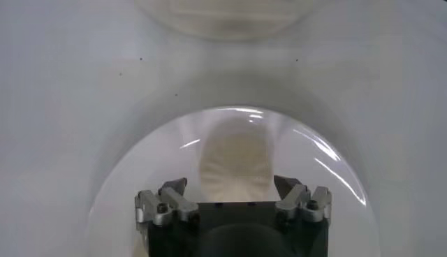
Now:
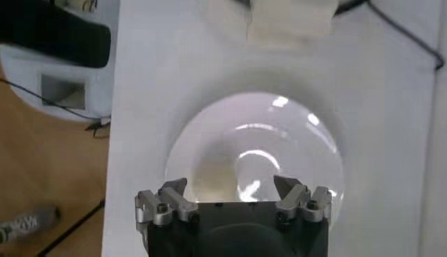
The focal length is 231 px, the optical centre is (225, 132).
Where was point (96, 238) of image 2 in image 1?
out of view
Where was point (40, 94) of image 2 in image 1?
out of view
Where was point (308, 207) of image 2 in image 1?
on the gripper
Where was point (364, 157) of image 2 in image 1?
[395, 178]
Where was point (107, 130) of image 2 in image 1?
hidden
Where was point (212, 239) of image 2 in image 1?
on the gripper
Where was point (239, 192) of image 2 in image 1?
out of view
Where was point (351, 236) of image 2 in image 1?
out of view
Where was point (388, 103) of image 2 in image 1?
[417, 95]
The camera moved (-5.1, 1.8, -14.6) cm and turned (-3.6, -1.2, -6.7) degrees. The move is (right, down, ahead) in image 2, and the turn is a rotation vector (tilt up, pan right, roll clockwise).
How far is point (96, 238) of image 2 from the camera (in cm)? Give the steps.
Same point in image 1: out of view, so can't triangulate
Depth: about 114.2 cm
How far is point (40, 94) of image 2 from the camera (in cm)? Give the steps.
Same point in image 1: out of view, so can't triangulate
Depth: about 88.5 cm
